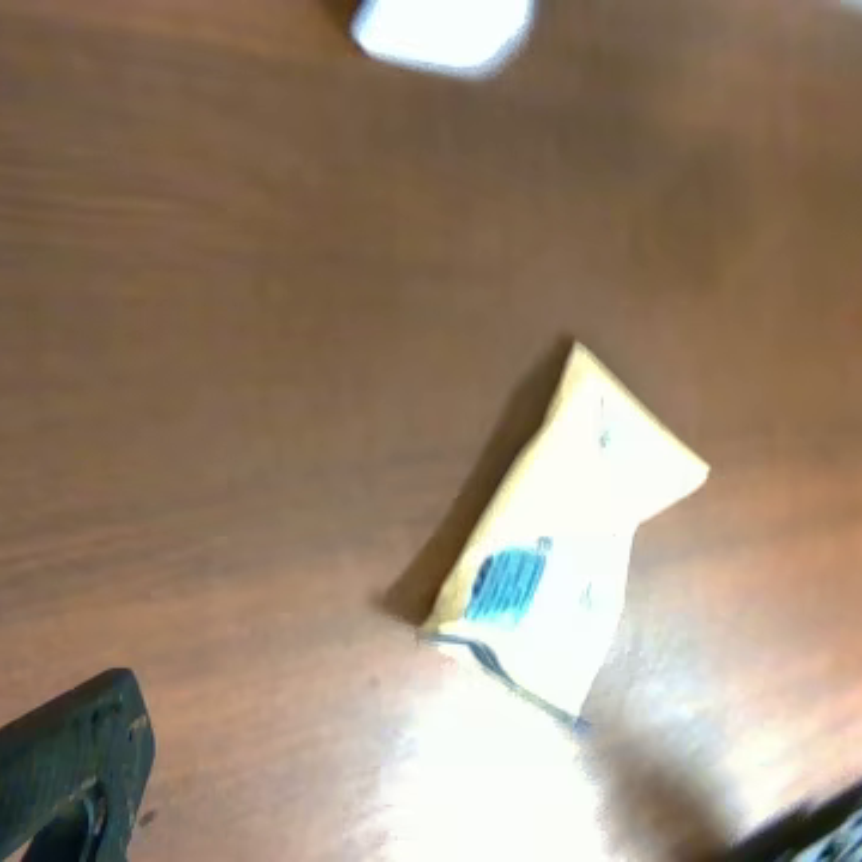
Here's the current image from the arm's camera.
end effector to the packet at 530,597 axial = 32.0 cm.
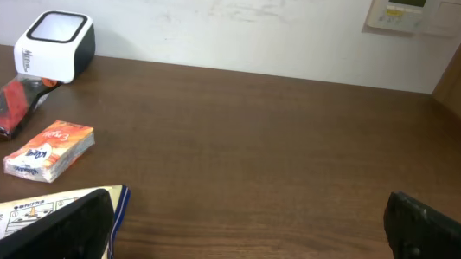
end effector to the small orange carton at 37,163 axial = 15.7 cm.
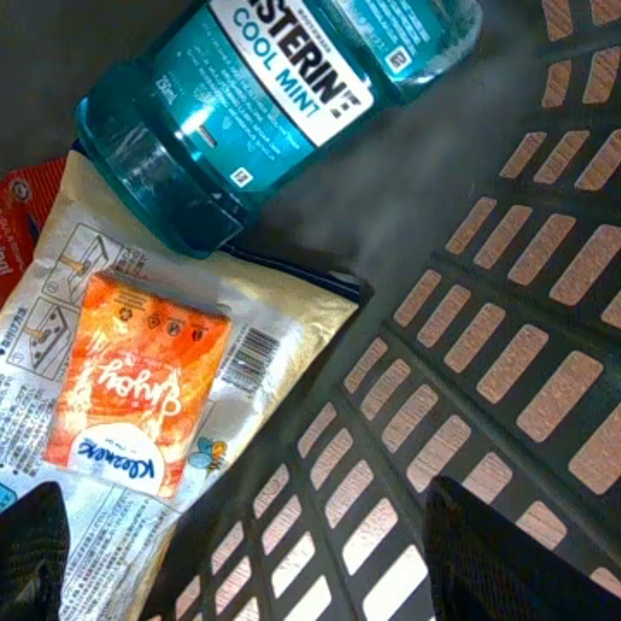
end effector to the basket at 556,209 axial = 11.1 cm.
